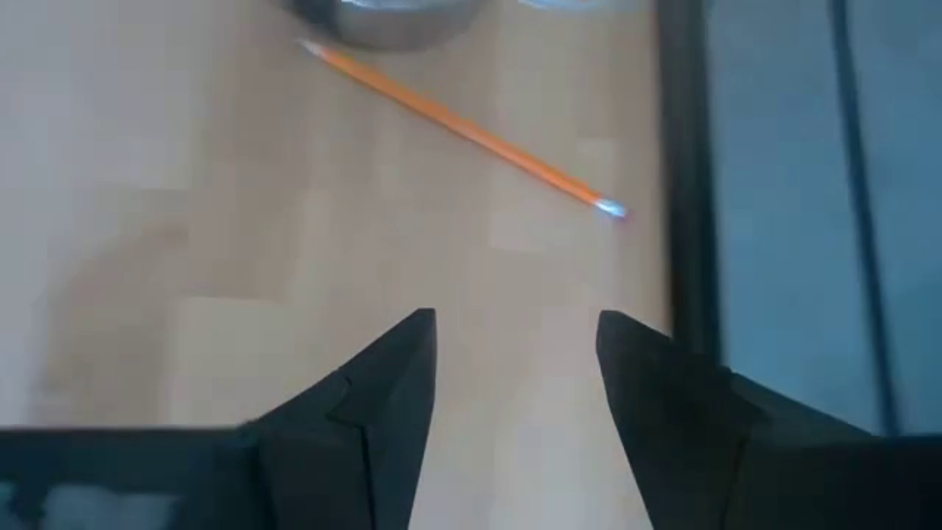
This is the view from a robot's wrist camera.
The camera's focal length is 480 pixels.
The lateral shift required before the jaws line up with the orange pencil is 1.7 cm to the left.
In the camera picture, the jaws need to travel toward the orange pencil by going up.
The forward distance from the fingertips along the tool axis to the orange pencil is 15.8 cm.
